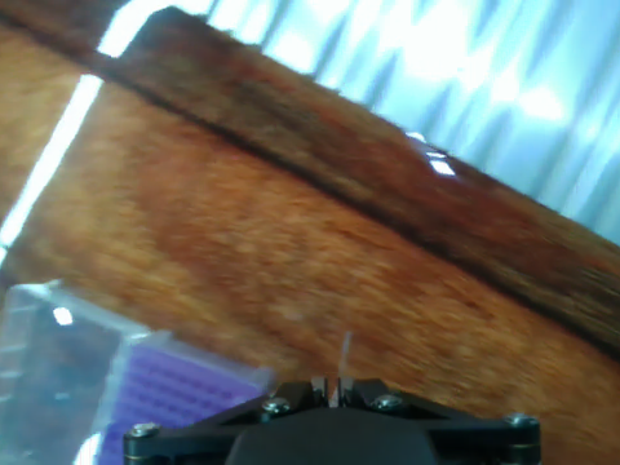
estimated 3D distance, the spot at [238, 27] to the spot at [433, 349]: 245 millimetres
sensor-to-spot at [528, 154] distance: 365 millimetres
the spot at [57, 44] observed depth: 399 millimetres
distance from the spot at [222, 358] to the spot at [528, 154]: 238 millimetres
viewer distance to the spot at [238, 27]: 386 millimetres
Distance (the spot at [57, 44], the spot at [60, 52]): 5 millimetres
the spot at [138, 132] range from camera: 393 millimetres
measured depth of the spot at [222, 358]: 387 millimetres
